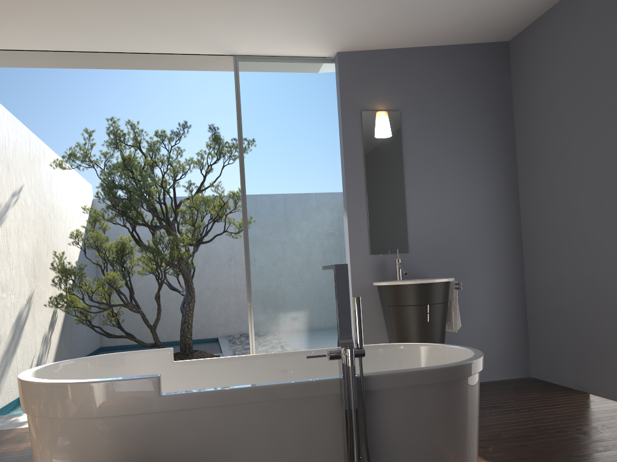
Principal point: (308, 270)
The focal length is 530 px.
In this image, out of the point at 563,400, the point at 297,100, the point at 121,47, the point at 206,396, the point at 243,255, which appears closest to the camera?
the point at 206,396

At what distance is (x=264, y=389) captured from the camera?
204 cm

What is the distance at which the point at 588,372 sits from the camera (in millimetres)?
4192

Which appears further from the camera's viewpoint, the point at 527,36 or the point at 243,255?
the point at 243,255

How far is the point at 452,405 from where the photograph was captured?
2.25 m

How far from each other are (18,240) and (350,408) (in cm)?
500

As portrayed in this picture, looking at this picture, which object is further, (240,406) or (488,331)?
(488,331)

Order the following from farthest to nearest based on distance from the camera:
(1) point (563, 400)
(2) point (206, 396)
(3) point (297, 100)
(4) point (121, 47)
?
(3) point (297, 100)
(4) point (121, 47)
(1) point (563, 400)
(2) point (206, 396)

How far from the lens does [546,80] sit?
450cm

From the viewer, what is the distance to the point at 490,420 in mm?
3608

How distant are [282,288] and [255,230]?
0.55 meters

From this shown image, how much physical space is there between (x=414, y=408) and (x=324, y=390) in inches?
15.8

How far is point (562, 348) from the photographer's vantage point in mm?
4489

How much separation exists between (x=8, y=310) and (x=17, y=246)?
0.76m

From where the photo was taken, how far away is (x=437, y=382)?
7.20 ft

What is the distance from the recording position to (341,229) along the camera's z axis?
15.6 feet

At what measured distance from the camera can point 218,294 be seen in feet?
33.8

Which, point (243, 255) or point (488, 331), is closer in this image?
point (488, 331)

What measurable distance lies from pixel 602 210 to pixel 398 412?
2745mm

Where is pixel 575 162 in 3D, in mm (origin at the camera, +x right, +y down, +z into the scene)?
(2109, -851, 4215)

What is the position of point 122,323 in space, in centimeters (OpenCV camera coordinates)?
(-347, 102, 994)

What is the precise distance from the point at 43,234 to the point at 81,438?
17.7 feet

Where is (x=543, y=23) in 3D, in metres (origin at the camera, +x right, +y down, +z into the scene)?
(1.98, -2.08, 4.50)
